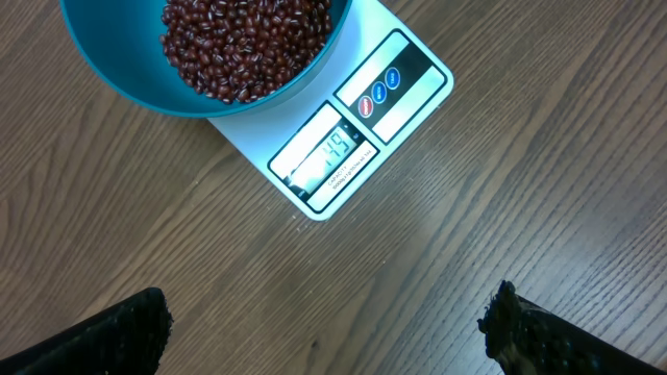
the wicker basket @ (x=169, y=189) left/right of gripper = Not in this picture
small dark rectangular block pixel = No small dark rectangular block in view
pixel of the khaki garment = Not found
